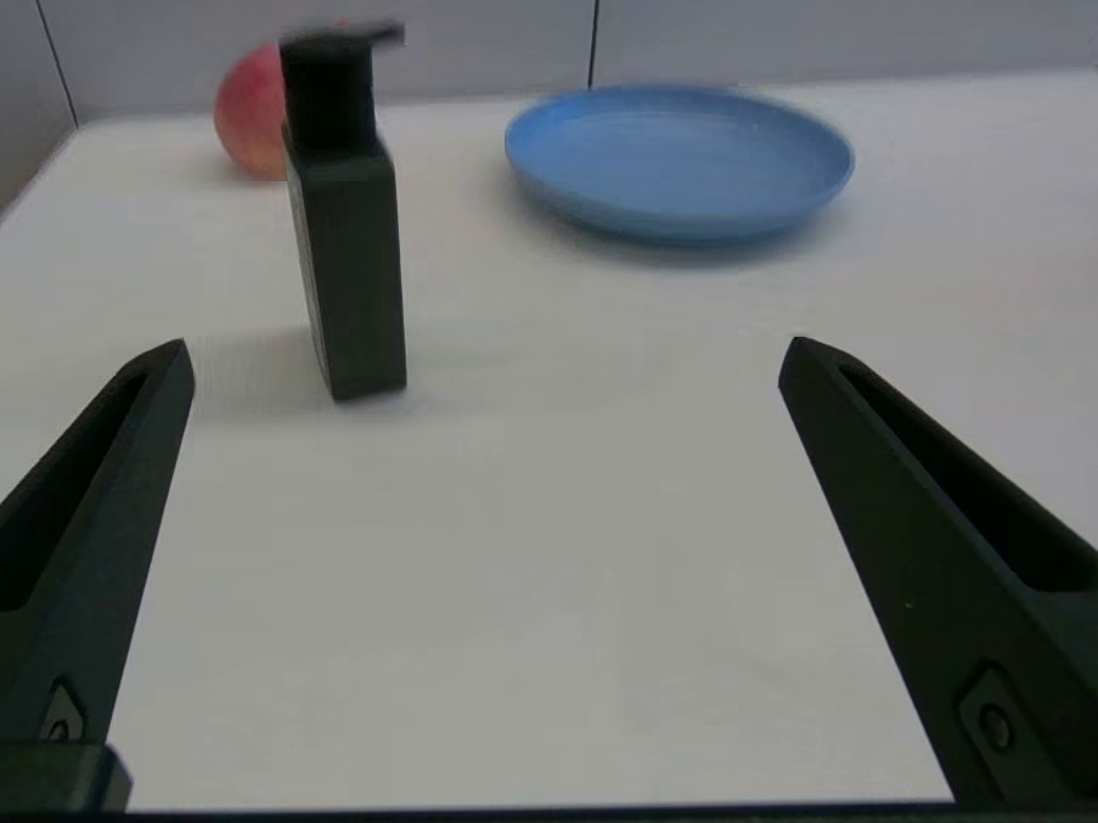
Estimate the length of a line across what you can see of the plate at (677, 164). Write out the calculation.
Physical size ≈ 19.4 cm
Edge pixels: (509, 156), (850, 173)
Size in the image = √((850 − 509)² + (173 − 156)²) = 341 px
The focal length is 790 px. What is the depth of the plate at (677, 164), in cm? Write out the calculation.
Depth = focal length × physical size / size in the image = 790 × 19.4 / 341 = 44.9 cm
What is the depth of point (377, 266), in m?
0.294
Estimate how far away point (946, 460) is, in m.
0.093
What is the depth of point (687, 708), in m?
0.220
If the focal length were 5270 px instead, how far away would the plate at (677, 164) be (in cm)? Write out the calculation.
Depth = focal length × physical size / size in the image = 5270 × 19.4 / 341 = 299.8 cm
